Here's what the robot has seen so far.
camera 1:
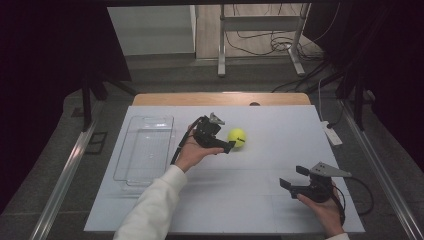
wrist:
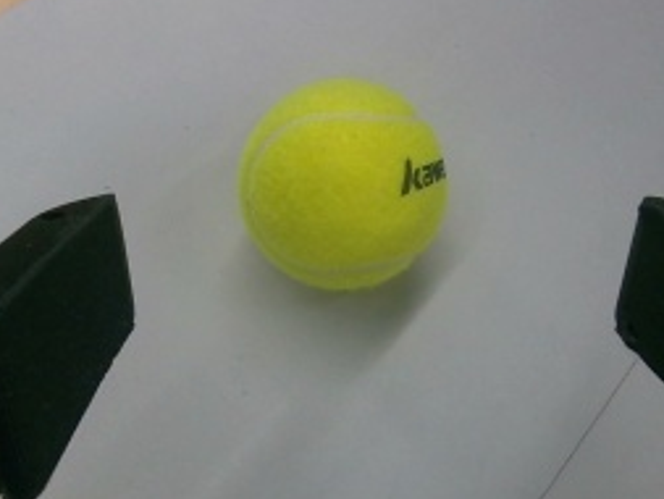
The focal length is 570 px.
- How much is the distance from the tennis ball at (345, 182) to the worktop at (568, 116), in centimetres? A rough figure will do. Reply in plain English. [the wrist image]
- The actual distance between the tennis ball at (345, 182) and the worktop at (568, 116) is close to 14 centimetres.
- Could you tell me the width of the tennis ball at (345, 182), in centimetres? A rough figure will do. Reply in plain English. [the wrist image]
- The tennis ball at (345, 182) is roughly 6 centimetres across.
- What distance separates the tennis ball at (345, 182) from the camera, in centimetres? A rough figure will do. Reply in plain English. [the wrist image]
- Along the camera's viewing axis, the tennis ball at (345, 182) is 15 centimetres out.
